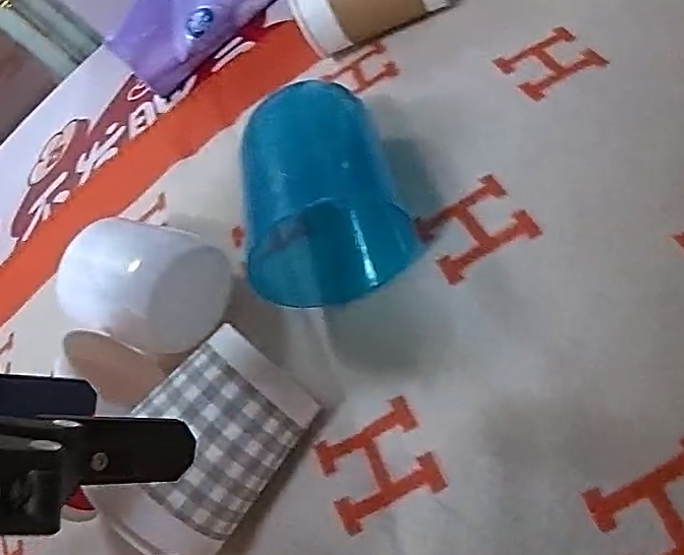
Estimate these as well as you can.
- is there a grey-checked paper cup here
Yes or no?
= yes
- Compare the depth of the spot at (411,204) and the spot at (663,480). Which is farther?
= spot at (411,204)
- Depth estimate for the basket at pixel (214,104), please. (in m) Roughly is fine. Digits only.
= not in frame
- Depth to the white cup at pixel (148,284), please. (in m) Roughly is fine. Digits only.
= 0.30
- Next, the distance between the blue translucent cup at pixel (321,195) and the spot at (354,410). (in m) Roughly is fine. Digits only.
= 0.09
